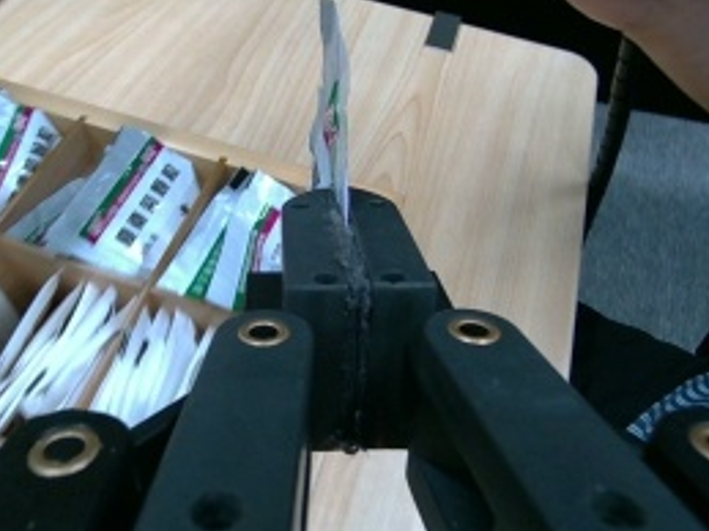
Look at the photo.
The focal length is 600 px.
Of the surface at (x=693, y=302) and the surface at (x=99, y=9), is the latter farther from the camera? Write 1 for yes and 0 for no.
0
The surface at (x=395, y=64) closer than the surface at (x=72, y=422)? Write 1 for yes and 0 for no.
0
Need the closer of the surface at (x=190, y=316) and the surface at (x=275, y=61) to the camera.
surface at (x=190, y=316)
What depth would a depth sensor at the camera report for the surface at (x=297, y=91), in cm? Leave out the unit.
39.7
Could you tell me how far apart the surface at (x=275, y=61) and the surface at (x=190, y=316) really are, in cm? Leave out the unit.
25.6
